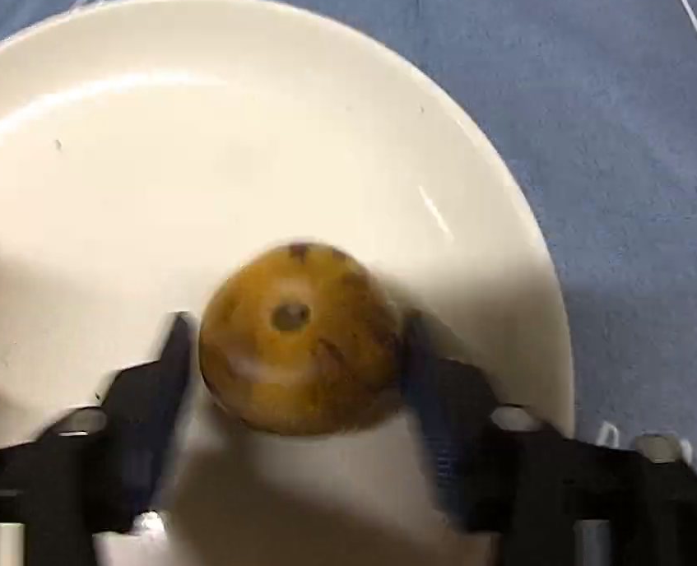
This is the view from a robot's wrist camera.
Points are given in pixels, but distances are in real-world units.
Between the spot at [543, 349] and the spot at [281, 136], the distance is 10 cm.
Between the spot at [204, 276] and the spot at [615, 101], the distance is 15 cm.
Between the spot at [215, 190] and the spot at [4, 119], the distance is 10 cm.
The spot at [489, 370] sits 11 cm from the camera.
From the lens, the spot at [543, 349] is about 10 cm away.
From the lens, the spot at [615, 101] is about 16 cm away.
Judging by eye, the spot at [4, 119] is 16 cm from the camera.
